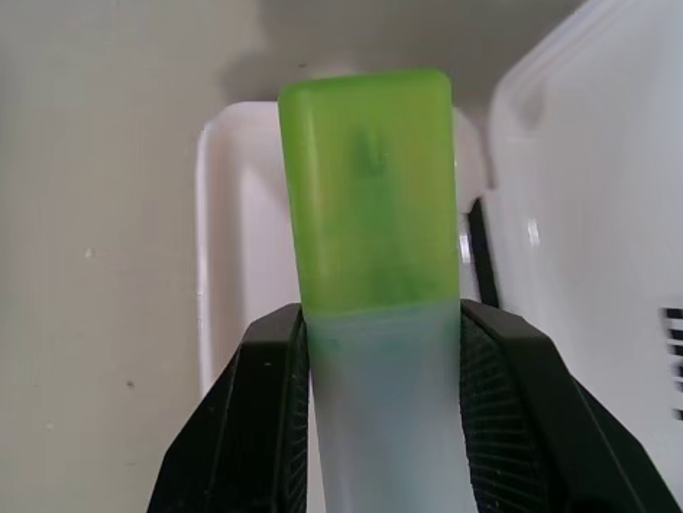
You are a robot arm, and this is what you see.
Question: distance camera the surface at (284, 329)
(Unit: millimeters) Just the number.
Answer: 86

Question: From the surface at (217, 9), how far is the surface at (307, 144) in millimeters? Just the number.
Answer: 144

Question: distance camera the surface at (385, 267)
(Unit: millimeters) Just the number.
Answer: 87

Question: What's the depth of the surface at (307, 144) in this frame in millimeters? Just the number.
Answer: 85

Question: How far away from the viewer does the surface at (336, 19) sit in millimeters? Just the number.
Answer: 212

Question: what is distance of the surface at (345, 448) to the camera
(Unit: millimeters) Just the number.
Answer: 93

